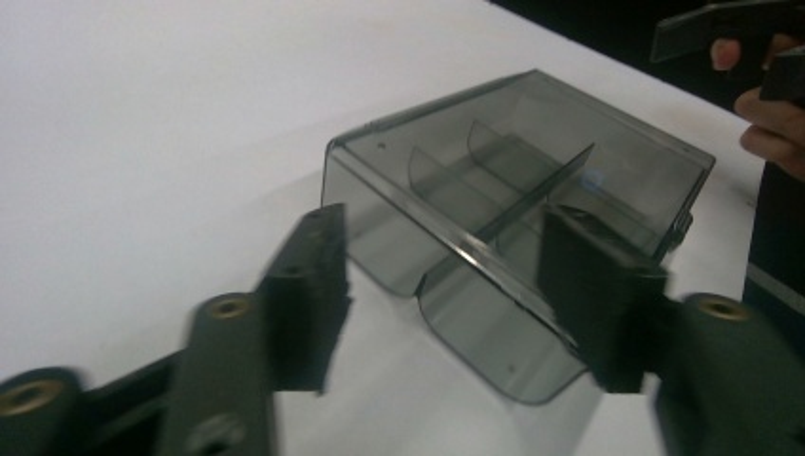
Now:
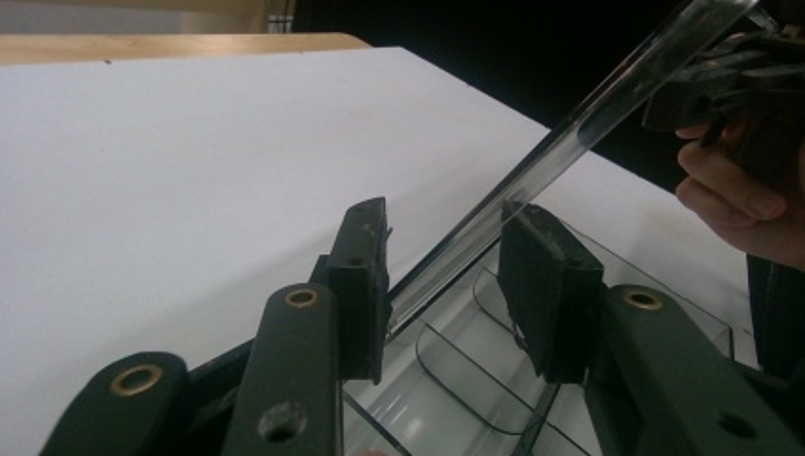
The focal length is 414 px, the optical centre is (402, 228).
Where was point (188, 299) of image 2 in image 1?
[229, 141]
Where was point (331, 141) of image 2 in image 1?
[350, 44]
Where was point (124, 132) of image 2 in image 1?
[171, 32]
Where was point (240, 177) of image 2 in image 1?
[268, 67]
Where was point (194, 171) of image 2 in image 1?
[230, 61]
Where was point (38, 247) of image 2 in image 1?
[114, 104]
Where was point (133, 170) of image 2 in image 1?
[181, 58]
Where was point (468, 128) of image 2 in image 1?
[484, 38]
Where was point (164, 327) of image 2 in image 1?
[210, 157]
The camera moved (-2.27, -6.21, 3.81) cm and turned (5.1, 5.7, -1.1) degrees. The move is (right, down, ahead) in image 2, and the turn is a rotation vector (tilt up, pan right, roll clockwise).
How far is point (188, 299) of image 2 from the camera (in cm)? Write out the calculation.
In image 1: (229, 141)
Lens distortion: small
Corrected for the turn = (229, 141) rotated by (-5.1, -5.7, 1.1) degrees = (183, 172)
Parallax in y = 172 − 299 = -127 px
Pixels from centre = 172 − 228 = -56 px
Depth = (focal length × move down − pixels from centre × move ahead) ÷ parallax = (414 × (-6.21) − (-56) × 3.81) ÷ (-127) = (-2570.94 − (-213.36)) ÷ (-127) = -2357.58 ÷ (-127) = 18.6 cm
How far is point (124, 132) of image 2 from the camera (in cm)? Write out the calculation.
In image 1: (171, 32)
Lens distortion: small
Corrected for the turn = (171, 32) rotated by (-5.1, -5.7, 1.1) degrees = (128, 60)
Parallax in y = 60 − 132 = -72 px
Pixels from centre = 60 − 228 = -168 px
Depth = (focal length × move down − pixels from centre × move ahead) ÷ parallax = (414 × (-6.21) − (-168) × 3.81) ÷ (-72) = (-2570.94 − (-640.08)) ÷ (-72) = -1930.86 ÷ (-72) = 26.8 cm
